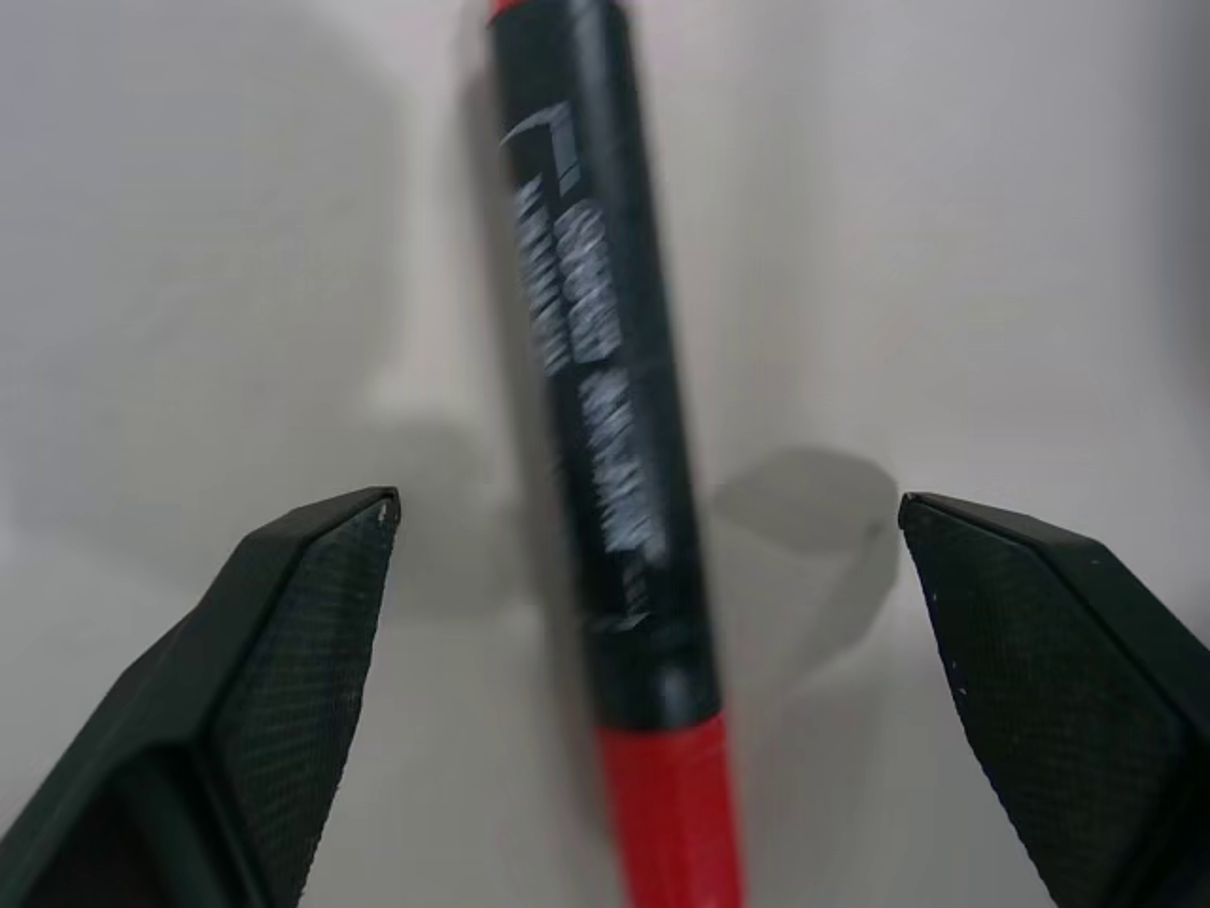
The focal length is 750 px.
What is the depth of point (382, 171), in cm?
10.0
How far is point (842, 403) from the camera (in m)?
0.107
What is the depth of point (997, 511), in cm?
8.8
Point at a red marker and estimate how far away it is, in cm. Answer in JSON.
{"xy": [570, 95], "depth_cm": 8.2}
